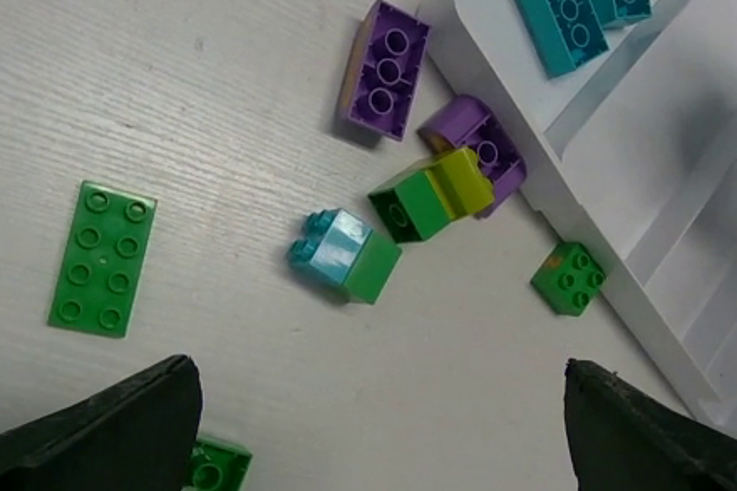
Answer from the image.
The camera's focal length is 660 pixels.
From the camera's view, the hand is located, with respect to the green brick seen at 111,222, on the right.
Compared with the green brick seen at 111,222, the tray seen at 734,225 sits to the right in the photo.
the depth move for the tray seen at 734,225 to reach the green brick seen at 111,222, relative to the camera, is closer
